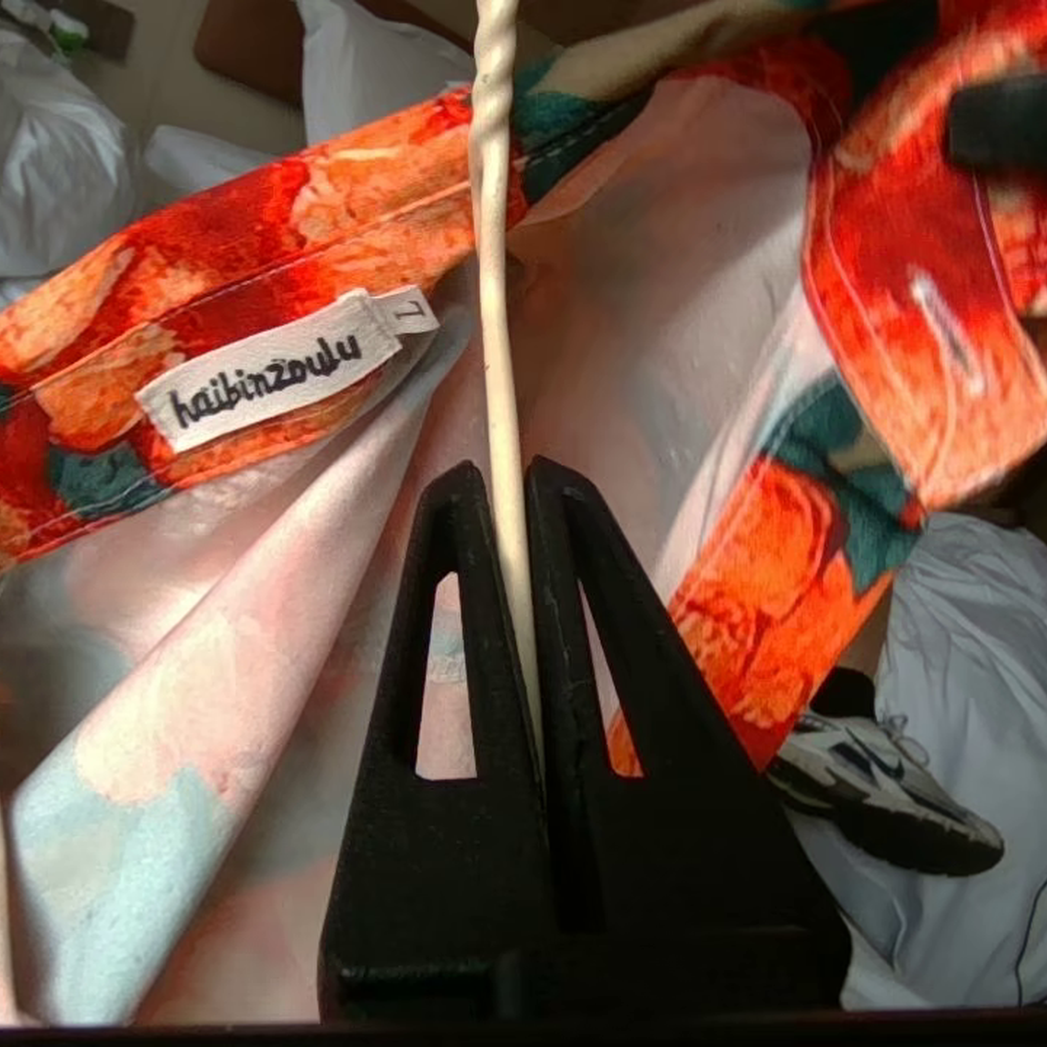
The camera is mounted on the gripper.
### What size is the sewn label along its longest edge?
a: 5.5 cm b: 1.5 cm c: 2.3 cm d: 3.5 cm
a

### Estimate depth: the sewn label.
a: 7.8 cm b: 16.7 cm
b

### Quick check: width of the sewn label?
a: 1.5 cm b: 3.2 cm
a

